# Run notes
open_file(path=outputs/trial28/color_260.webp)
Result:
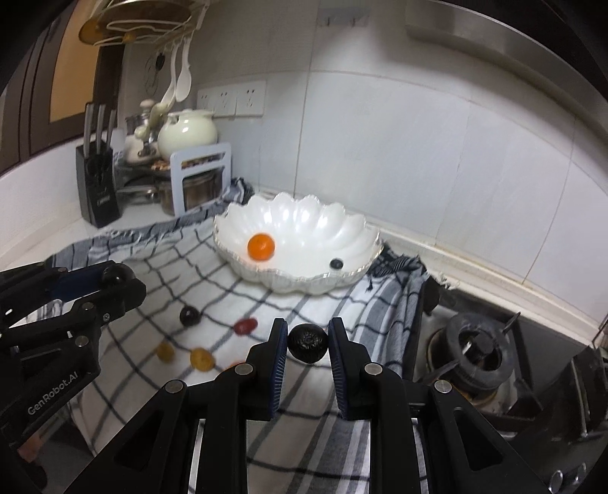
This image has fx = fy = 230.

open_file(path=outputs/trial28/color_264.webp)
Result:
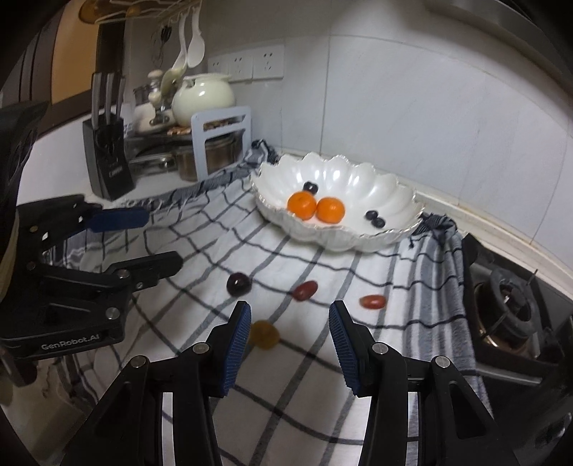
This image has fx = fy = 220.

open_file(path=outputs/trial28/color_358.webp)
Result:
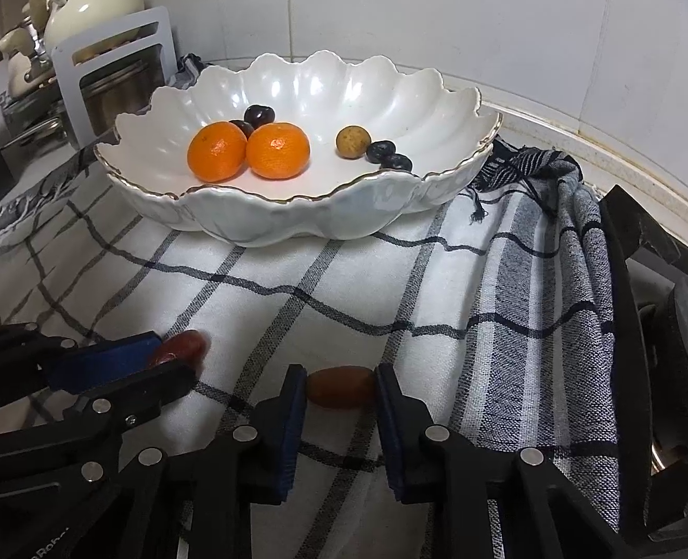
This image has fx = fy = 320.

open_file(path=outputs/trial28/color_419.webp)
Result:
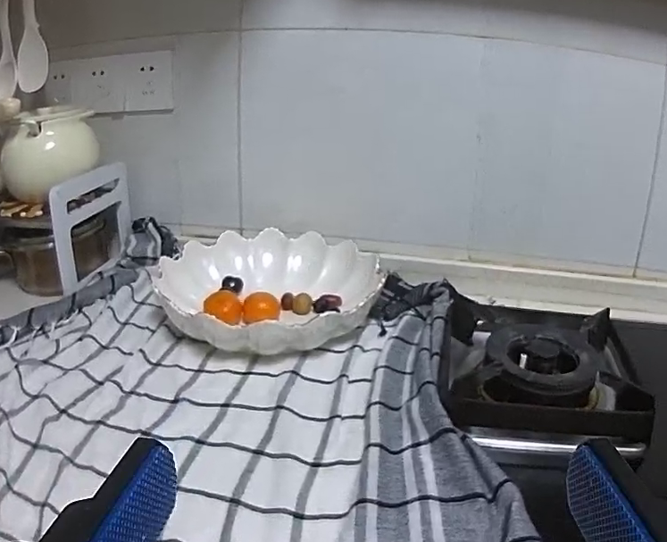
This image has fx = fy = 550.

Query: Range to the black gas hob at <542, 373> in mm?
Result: I'd say 508 mm.
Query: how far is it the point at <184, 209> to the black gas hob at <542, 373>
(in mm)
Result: My estimate is 585 mm.
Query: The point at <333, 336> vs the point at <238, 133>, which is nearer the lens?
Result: The point at <333, 336> is closer to the camera.
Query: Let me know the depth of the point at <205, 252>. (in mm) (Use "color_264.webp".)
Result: The camera is 291 mm from the point at <205, 252>.
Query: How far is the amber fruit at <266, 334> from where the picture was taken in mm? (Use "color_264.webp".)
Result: Approximately 185 mm.
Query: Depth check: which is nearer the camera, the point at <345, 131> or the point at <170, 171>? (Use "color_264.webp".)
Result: The nearer one is the point at <345, 131>.
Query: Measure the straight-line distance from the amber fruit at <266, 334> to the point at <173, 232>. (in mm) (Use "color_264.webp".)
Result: It comes to 242 mm.
